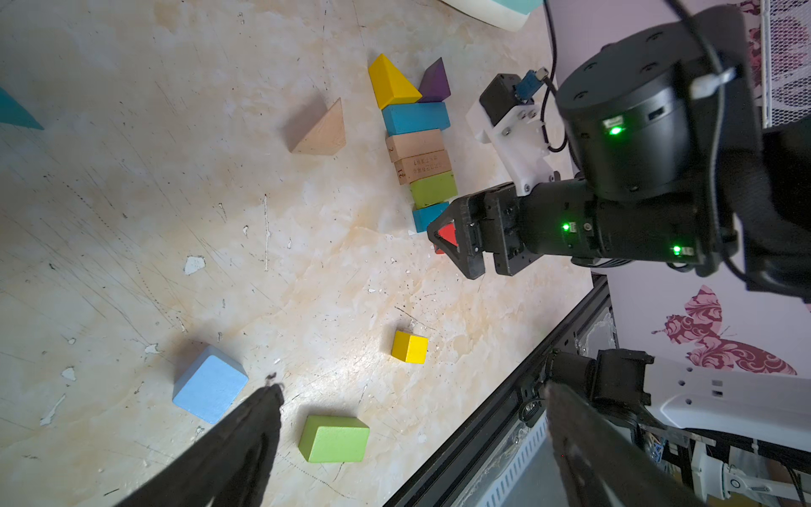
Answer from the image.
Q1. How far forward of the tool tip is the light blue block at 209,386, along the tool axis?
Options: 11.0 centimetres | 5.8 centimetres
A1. 5.8 centimetres

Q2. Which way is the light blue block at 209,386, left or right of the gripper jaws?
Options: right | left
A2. left

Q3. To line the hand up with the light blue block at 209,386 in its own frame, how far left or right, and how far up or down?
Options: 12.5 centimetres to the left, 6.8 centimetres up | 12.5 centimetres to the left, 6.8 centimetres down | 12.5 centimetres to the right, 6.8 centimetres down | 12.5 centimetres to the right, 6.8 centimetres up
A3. 12.5 centimetres to the left, 6.8 centimetres down

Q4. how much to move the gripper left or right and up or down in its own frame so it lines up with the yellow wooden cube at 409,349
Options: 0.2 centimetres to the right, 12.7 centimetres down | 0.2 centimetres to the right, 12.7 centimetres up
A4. 0.2 centimetres to the right, 12.7 centimetres down

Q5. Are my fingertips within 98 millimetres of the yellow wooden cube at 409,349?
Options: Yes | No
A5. No

